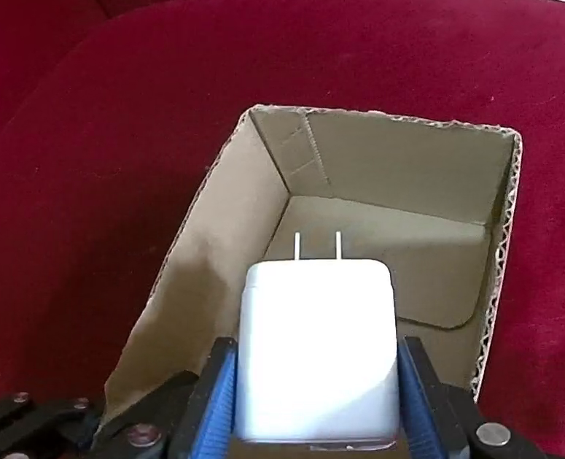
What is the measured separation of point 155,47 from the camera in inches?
15.55

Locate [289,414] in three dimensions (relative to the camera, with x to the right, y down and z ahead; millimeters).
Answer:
(1, 45, 103)

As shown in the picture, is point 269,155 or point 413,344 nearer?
point 413,344

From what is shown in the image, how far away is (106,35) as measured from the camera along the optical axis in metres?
0.453

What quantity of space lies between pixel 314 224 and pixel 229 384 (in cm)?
14.0

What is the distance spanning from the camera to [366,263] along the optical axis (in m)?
0.118

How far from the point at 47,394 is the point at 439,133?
0.256 m

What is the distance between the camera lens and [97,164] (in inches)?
12.78

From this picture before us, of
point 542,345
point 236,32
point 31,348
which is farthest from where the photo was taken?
point 236,32

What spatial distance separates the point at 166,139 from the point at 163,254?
0.320ft

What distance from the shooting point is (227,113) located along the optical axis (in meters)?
0.308

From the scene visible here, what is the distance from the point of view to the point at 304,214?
0.239 metres

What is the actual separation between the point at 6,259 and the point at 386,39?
1.100 ft

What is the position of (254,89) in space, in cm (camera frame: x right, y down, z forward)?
(-2.1, -10.1, 31.4)

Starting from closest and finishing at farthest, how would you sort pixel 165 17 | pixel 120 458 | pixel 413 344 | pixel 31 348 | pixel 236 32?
pixel 120 458, pixel 413 344, pixel 31 348, pixel 236 32, pixel 165 17

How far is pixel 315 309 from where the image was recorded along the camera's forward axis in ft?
0.372

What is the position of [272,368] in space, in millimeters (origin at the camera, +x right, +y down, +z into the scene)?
(-3, 34, 108)

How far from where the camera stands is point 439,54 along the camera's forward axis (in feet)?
0.920

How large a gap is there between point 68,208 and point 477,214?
276mm

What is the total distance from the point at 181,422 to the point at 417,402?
0.163 feet

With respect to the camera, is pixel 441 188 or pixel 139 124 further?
pixel 139 124

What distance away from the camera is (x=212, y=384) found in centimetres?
9.5
